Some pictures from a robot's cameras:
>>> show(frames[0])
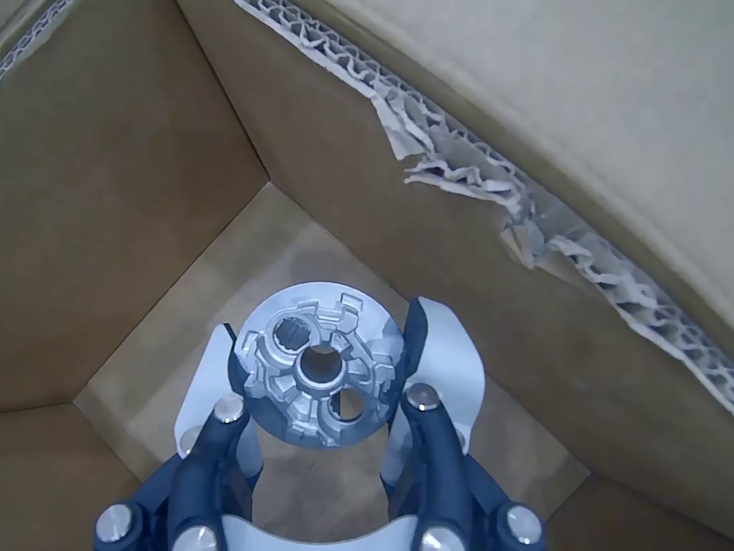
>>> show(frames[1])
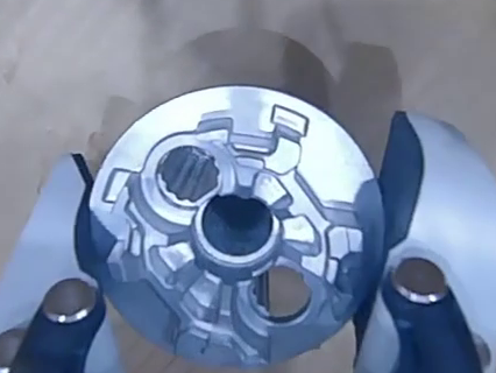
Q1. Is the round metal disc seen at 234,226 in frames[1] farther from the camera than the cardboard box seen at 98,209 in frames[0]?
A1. No

